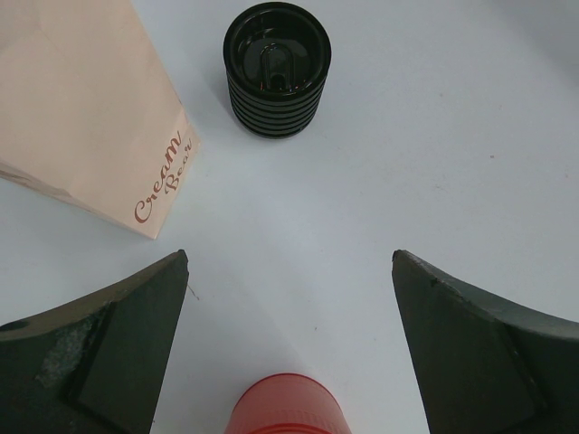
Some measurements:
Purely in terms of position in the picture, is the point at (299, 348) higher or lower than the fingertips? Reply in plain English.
The point at (299, 348) is lower in the picture.
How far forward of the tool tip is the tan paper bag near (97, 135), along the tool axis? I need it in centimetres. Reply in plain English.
The along-axis distance from the fingertips to the tan paper bag near (97, 135) works out to 9.1 cm.
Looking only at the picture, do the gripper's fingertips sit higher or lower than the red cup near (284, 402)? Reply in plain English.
The gripper's fingertips are higher in the picture.
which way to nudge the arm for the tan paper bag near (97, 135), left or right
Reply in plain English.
Relative to my fingers, the tan paper bag near (97, 135) is on my left.
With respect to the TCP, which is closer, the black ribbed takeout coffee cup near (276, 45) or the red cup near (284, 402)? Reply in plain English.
Looking at the black ribbed takeout coffee cup near (276, 45) and the red cup near (284, 402), the one closer to the robot's fingers is the red cup.
